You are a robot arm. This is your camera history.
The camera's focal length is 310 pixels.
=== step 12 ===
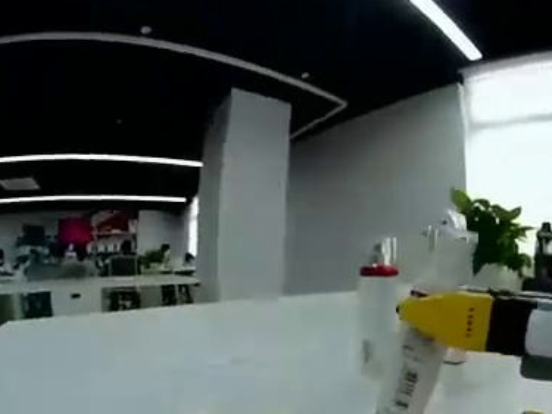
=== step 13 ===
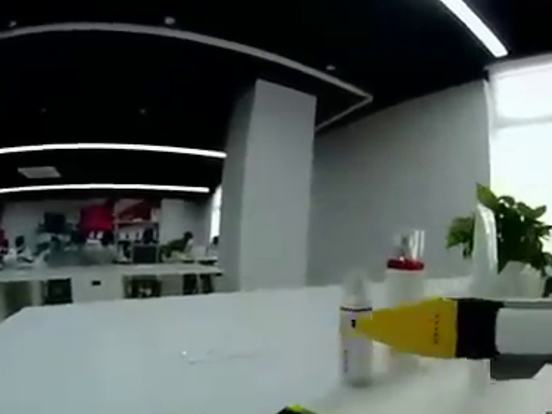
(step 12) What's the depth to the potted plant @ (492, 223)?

Estimated at 0.80 meters.

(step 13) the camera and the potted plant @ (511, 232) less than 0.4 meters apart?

Nope.

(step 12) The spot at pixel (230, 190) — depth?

I'd estimate 2.86 meters.

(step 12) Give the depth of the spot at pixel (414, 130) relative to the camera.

That's 2.71 meters.

